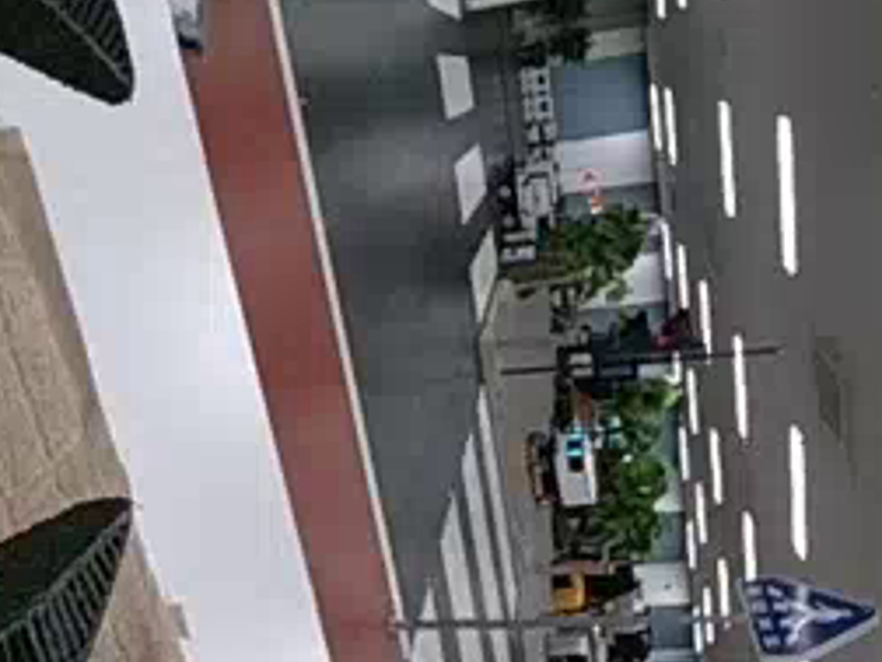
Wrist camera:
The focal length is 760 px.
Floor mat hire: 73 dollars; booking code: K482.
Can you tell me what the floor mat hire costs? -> The floor mat hire costs 73 dollars.
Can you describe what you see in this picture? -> It is a sideways view of a large indoor space with a road-like floor, a red strip, white markings, green plants, furniture and rows of ceiling lights, with dark ribbed gripper fingers at the edge.
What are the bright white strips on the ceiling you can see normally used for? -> They are lights, used to light up the room.
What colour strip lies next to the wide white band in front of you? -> A red strip lies next to the wide white band.
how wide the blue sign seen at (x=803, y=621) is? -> 0.47 m
